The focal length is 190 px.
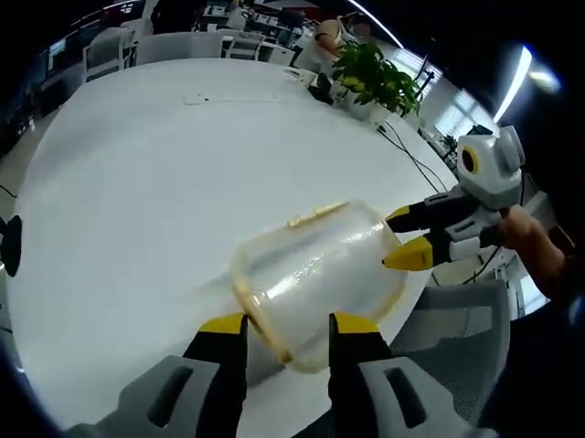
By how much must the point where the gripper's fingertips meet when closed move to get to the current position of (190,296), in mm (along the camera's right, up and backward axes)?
(-92, -17, -34)

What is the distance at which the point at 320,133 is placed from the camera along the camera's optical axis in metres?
0.429

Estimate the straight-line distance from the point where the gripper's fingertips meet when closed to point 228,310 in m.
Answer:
0.077

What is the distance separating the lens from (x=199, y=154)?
0.255 metres

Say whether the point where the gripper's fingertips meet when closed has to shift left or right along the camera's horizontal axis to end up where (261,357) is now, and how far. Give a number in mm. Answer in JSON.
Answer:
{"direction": "left", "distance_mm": 24}

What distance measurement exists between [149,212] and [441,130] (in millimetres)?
5579

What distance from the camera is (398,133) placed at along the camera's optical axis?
0.860 meters

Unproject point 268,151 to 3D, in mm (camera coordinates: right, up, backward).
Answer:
(-37, 125, -313)

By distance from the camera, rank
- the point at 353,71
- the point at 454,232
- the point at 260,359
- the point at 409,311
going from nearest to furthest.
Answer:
1. the point at 454,232
2. the point at 260,359
3. the point at 409,311
4. the point at 353,71

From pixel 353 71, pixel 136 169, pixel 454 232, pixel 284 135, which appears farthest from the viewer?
pixel 353 71

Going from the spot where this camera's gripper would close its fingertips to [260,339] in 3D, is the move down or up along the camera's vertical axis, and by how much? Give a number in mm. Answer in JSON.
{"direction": "down", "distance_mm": 60}

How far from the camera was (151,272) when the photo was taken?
0.152 metres

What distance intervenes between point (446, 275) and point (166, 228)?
2718 millimetres

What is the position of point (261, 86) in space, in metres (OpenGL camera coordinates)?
(-0.090, 0.452, -0.507)

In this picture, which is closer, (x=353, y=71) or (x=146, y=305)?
(x=146, y=305)

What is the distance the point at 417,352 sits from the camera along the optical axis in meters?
0.196

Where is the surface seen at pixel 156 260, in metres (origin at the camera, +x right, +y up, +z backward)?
(-0.135, -0.036, -0.161)

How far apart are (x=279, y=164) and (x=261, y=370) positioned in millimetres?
286

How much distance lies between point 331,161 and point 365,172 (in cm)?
9.6

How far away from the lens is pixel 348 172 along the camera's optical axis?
375 millimetres

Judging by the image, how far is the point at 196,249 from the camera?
185 millimetres

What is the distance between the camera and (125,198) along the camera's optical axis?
0.175m

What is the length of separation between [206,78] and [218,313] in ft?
2.060

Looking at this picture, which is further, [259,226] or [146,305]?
[259,226]

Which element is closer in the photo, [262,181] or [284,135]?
[262,181]

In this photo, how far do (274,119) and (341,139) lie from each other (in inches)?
7.25

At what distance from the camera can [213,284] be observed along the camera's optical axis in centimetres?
17.4
